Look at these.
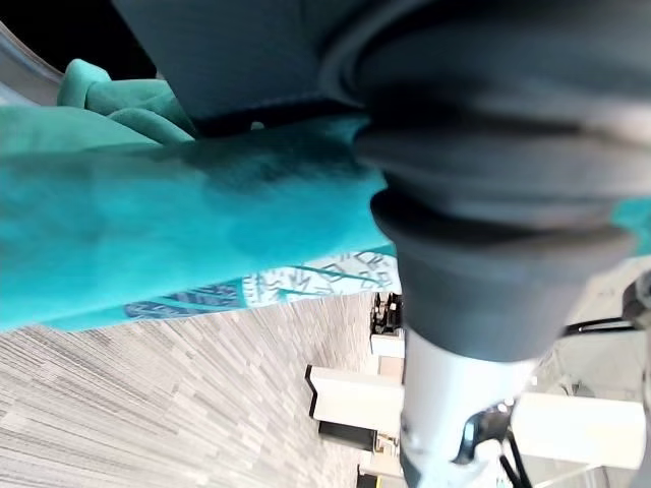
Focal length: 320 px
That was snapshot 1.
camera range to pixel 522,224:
6 cm
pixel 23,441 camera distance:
65 cm
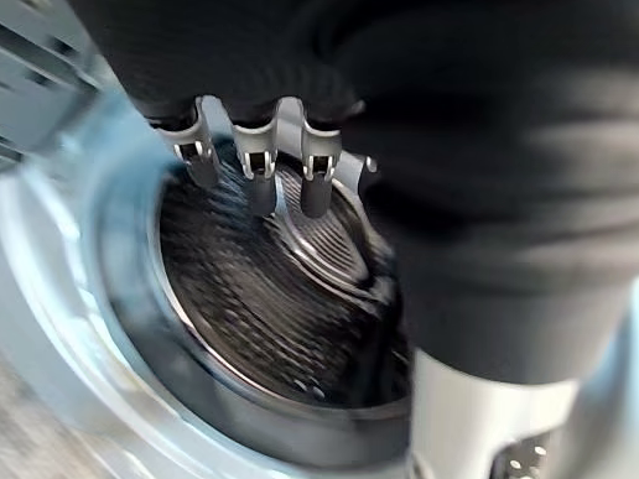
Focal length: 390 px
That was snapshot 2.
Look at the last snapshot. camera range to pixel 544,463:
8 cm
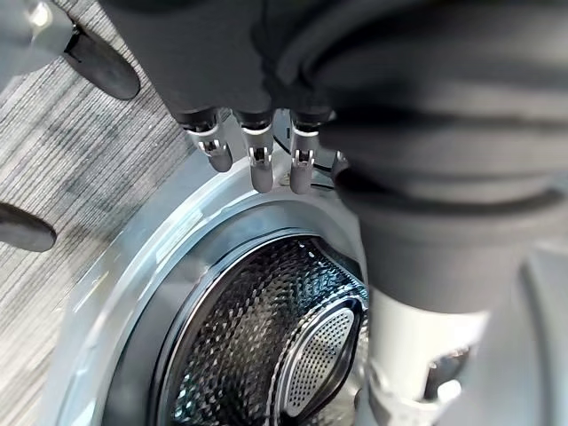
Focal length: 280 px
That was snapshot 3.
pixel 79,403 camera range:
32 cm
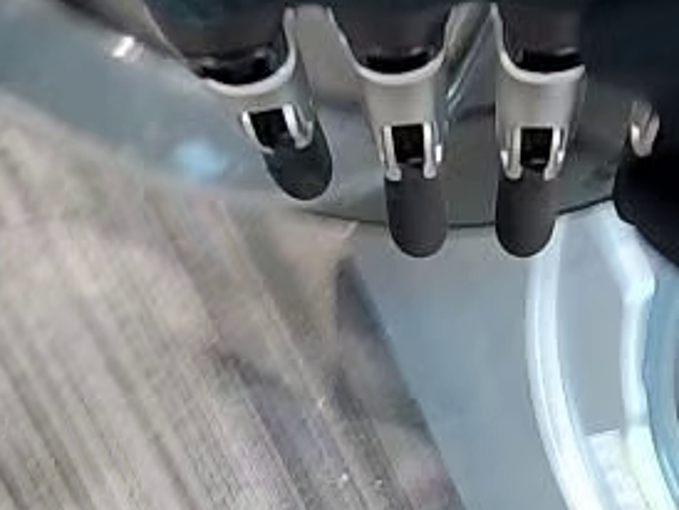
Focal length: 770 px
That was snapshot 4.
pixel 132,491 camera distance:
60 cm
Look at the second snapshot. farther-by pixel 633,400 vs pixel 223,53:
11 cm
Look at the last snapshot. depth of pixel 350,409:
67 cm
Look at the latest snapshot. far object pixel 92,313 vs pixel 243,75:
pixel 92,313
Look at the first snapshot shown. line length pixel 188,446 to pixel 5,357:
72 cm
